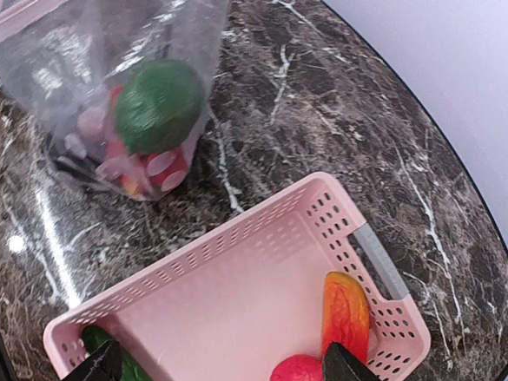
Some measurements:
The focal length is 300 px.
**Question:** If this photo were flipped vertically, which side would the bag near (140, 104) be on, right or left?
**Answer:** left

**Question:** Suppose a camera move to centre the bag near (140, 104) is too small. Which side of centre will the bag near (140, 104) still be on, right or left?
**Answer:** left

